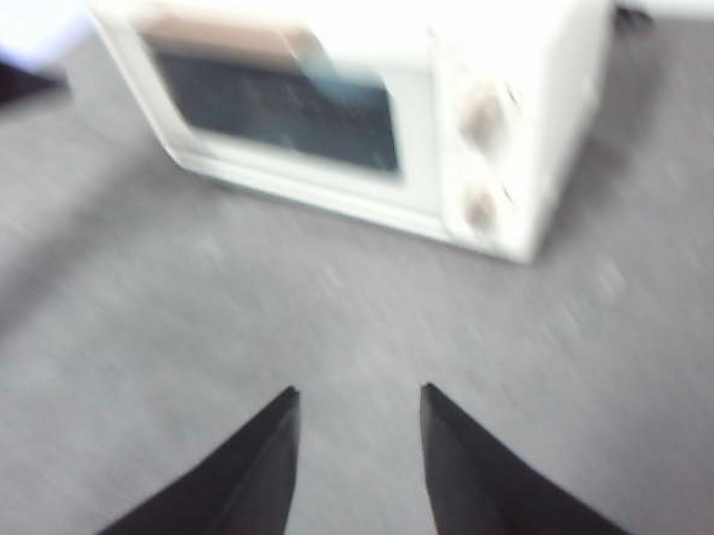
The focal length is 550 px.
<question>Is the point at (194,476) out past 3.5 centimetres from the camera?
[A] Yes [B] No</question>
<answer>[A]</answer>
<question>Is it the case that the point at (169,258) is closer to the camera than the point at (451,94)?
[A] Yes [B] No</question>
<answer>[B]</answer>
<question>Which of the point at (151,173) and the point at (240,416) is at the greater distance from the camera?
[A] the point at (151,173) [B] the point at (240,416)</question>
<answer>[A]</answer>
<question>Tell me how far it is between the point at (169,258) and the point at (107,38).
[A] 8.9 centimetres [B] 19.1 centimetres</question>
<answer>[B]</answer>
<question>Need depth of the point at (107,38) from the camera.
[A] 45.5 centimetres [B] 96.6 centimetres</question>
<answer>[A]</answer>
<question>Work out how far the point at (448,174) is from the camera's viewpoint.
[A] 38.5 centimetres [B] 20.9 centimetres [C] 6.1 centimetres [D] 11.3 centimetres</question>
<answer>[A]</answer>
